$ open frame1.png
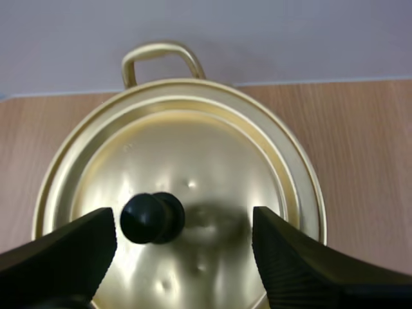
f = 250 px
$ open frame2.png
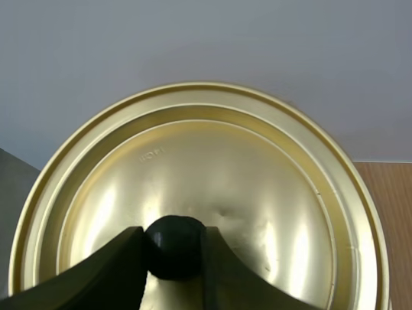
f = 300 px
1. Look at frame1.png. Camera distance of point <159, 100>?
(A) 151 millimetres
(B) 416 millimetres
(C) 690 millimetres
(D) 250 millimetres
(A)
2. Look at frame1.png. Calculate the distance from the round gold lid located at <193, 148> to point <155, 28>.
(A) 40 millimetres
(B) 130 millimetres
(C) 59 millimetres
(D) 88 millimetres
(D)
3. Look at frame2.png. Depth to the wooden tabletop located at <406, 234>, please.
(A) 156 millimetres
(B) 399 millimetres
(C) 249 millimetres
(C)
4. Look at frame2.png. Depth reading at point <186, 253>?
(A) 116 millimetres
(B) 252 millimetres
(A)
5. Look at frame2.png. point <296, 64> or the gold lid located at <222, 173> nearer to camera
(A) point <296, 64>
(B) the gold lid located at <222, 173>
(B)
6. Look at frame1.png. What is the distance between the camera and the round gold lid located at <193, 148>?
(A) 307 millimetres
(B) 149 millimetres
(B)
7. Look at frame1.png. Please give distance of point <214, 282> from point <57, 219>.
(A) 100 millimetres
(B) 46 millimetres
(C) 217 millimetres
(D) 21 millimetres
(A)
